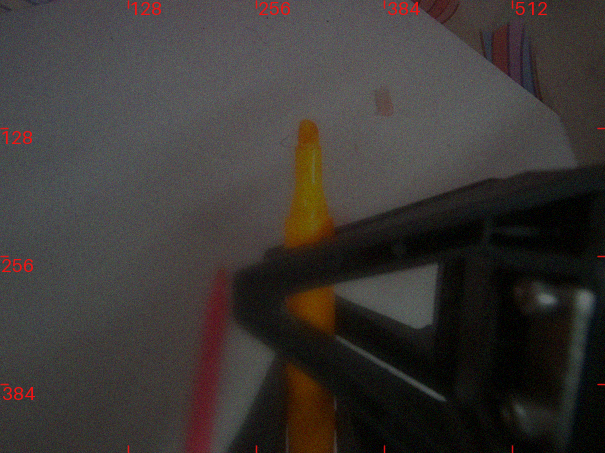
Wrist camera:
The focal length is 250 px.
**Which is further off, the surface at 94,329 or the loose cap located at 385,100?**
The loose cap located at 385,100

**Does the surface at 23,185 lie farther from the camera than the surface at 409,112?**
No

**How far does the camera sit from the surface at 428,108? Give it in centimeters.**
Around 33.9 centimeters

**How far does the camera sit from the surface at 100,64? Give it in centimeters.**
Around 29.7 centimeters

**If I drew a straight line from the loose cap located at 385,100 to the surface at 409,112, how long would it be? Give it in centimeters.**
Around 3.9 centimeters

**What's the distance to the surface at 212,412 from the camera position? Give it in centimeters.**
Around 18.2 centimeters

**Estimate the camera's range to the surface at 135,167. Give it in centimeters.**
Around 25.3 centimeters

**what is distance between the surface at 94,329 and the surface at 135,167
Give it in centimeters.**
Around 13.8 centimeters

